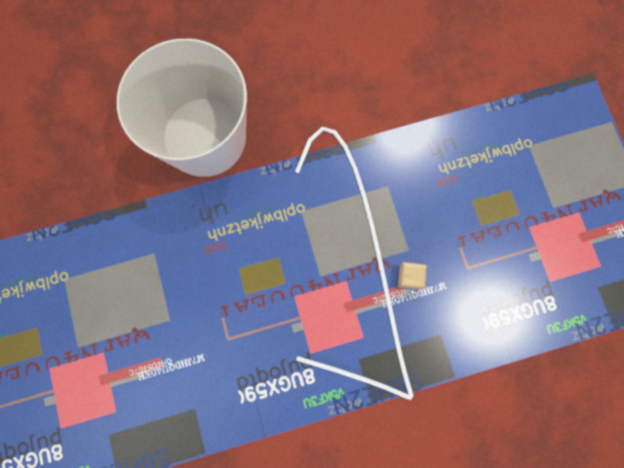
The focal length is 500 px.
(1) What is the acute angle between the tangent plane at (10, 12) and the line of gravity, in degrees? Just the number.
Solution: 90
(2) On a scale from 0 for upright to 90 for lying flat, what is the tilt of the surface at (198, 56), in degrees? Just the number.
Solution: 8
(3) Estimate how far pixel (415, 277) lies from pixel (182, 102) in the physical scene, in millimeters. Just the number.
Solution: 264
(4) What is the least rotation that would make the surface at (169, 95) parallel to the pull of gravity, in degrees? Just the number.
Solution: 9
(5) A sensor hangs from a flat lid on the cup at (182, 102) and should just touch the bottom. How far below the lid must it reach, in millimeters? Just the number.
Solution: 78
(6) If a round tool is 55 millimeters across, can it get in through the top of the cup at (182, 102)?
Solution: Yes.
